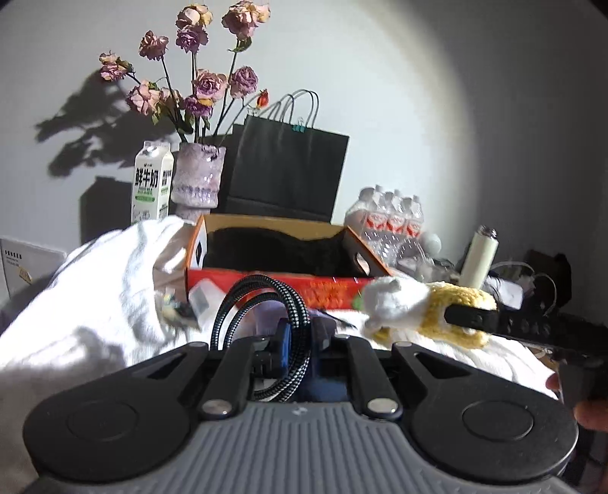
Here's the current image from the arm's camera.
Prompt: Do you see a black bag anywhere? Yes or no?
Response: yes

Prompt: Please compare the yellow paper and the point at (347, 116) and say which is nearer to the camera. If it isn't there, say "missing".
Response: missing

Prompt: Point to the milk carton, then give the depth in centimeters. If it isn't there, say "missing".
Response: (151, 182), 54 centimetres

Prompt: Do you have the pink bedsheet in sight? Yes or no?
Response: no

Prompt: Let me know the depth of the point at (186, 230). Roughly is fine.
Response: 56 centimetres

